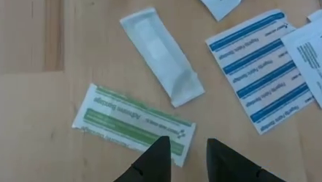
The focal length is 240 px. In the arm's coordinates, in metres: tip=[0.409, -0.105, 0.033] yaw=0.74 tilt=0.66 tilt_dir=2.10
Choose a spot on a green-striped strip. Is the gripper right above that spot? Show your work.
Green-striped strip: at (132, 122)
Spot straight below the gripper: (184, 151)
Error right in the picture ~ -0.028 m
Error up in the picture ~ 0.015 m
Picture right, in the arm's axes = (cos(yaw), sin(yaw)) = (cos(0.74), sin(0.74)) = (0.738, 0.674)
Picture up, in the arm's axes = (-sin(yaw), cos(yaw)) = (-0.674, 0.738)
Move = error right * picture right + error up * picture up = -0.028 * (0.738, 0.674) + 0.015 * (-0.674, 0.738) = (-0.031, -0.008) m
Goal = tip + move = (0.409, -0.105) + (-0.031, -0.008) = (0.378, -0.113) m
Length of the move = sqrt((-0.031)**2 + (-0.008)**2) = 0.032 m
Lined up (within 0.02 m)? 0.032 >= 0.02, so no
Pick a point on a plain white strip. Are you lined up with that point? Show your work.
Plain white strip: at (161, 56)
Spot straight below the gripper: (184, 151)
Error right in the picture ~ -0.013 m
Error up in the picture ~ 0.052 m
Picture right, in the arm's axes = (cos(yaw), sin(yaw)) = (cos(0.74), sin(0.74)) = (0.738, 0.674)
Picture up, in the arm's axes = (-sin(yaw), cos(yaw)) = (-0.674, 0.738)
Move = error right * picture right + error up * picture up = -0.013 * (0.738, 0.674) + 0.052 * (-0.674, 0.738) = (-0.045, 0.030) m
Goal = tip + move = (0.409, -0.105) + (-0.045, 0.030) = (0.364, -0.075) m
Length of the move = sqrt((-0.045)**2 + 0.030**2) = 0.054 m
Lined up (within 0.02 m)? 0.054 >= 0.02, so no
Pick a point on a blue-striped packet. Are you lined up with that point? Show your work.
Blue-striped packet: at (263, 68)
Spot straight below the gripper: (184, 151)
Error right in the picture ~ 0.049 m
Error up in the picture ~ 0.049 m
Picture right, in the arm's axes = (cos(yaw), sin(yaw)) = (cos(0.74), sin(0.74)) = (0.738, 0.674)
Picture up, in the arm's axes = (-sin(yaw), cos(yaw)) = (-0.674, 0.738)
Move = error right * picture right + error up * picture up = 0.049 * (0.738, 0.674) + 0.049 * (-0.674, 0.738) = (0.003, 0.069) m
Goal = tip + move = (0.409, -0.105) + (0.003, 0.069) = (0.412, -0.036) m
Length of the move = sqrt(0.003**2 + 0.069**2) = 0.069 m
Lined up (within 0.02 m)? 0.069 >= 0.02, so no
